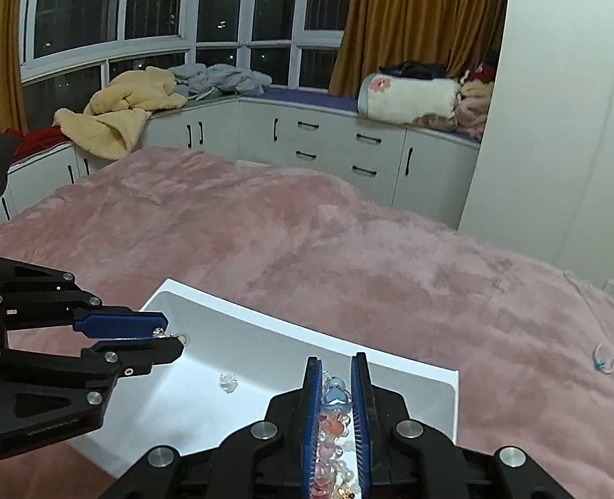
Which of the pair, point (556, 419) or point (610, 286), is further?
point (610, 286)

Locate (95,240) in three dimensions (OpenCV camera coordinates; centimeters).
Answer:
(-42.8, -2.9, 57.5)

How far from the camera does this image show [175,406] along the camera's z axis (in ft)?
0.990

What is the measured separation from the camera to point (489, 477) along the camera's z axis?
2.14 inches

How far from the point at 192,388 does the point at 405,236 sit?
17.75 inches

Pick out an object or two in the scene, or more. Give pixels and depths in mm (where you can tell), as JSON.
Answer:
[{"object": "tray", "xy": [392, 359], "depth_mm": 263}, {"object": "blue bead", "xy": [600, 363], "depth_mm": 321}, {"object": "colourful bead bracelet", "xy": [333, 429]}]

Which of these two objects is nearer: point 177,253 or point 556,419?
point 556,419

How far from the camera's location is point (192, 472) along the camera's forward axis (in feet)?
0.203

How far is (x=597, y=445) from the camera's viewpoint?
9.04 inches

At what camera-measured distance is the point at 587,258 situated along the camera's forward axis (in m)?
0.865

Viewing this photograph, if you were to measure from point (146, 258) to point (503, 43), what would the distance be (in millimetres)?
1090

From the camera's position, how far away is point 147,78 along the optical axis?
141.0cm

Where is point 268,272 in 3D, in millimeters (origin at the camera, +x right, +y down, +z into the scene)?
(-57, 33, 492)

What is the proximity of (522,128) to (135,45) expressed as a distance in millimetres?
2188

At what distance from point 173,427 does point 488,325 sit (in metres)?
0.420

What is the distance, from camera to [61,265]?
50.5 centimetres

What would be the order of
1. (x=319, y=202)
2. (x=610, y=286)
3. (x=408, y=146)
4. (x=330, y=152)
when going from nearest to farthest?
1. (x=319, y=202)
2. (x=610, y=286)
3. (x=408, y=146)
4. (x=330, y=152)

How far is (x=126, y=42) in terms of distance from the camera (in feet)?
5.240
